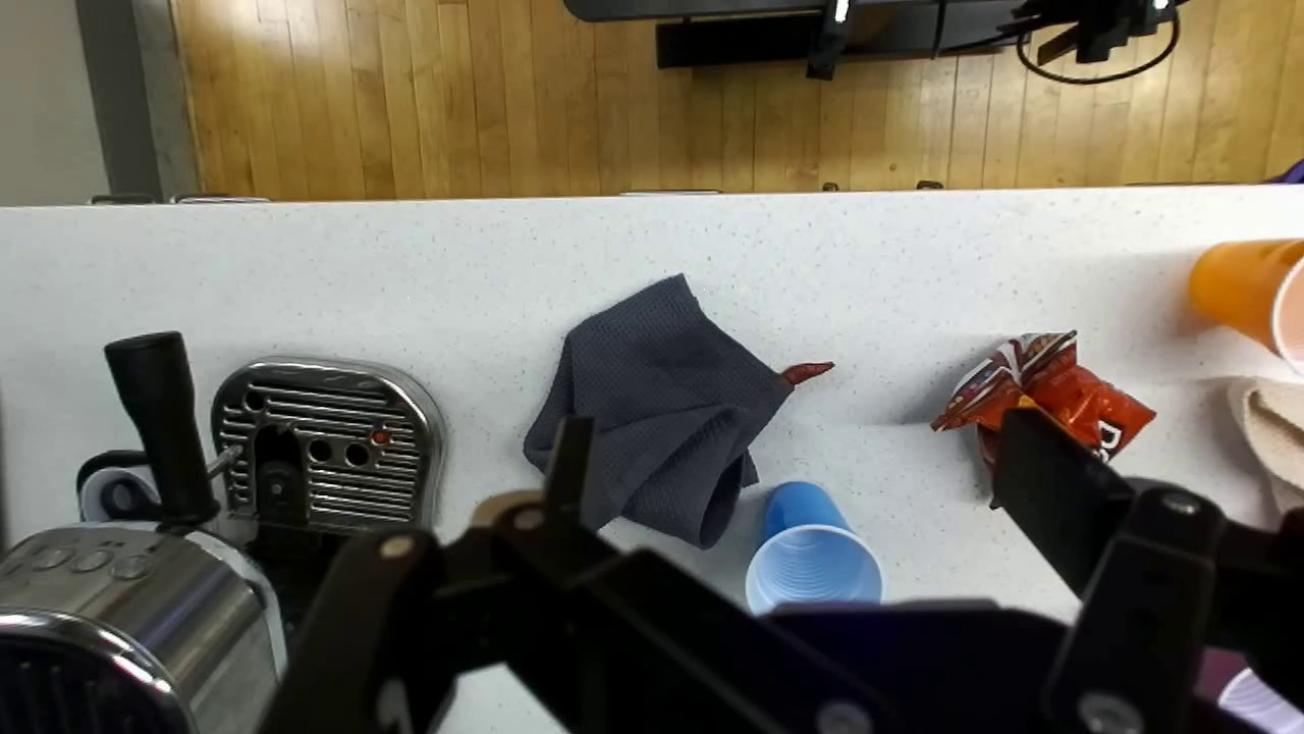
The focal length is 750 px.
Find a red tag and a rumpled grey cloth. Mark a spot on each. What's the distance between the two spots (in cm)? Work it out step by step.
Red tag: pixel (808, 374), depth ≈ 57.1 cm
Rumpled grey cloth: pixel (667, 378), depth ≈ 57.2 cm
Difference across the image ≈ 10.8 cm
Depth difference = 57.2 - 57.1 = 0.1 cm
Distance = sqrt(difference across the image^2 + depth difference^2) = sqrt(10.8^2 + 0.1^2) = 10.8 cm
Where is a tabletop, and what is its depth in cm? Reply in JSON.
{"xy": [408, 256], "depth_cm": 59.1}
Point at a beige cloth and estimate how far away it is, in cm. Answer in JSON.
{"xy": [1273, 428], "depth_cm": 53.2}
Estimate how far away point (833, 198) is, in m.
0.546
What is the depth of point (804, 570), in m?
0.511
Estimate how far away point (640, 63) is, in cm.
134.9
